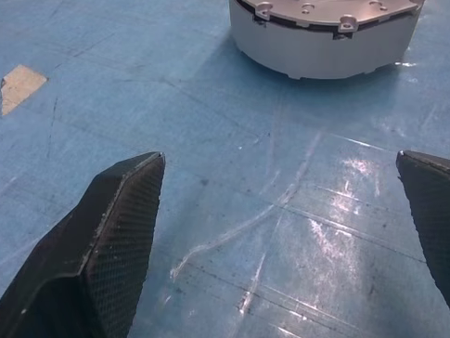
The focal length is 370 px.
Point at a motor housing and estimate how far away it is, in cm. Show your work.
Pixel: (315, 47)
Edge pixels: (229, 6), (421, 6)
Span in the image = 421 - 229 = 192 px
Physical span ~ 8.3 cm
Depth = focal length * physical span / span in the image = 370 * 8.3 / 192 = 16.0 cm
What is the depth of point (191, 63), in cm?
19.5
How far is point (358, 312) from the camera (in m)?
0.113
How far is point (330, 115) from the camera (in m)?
0.165
